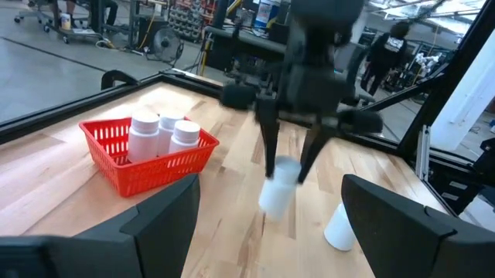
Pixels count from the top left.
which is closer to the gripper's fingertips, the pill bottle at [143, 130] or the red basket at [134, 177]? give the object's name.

the red basket

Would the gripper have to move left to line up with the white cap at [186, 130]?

yep

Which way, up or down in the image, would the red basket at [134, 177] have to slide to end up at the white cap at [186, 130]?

up

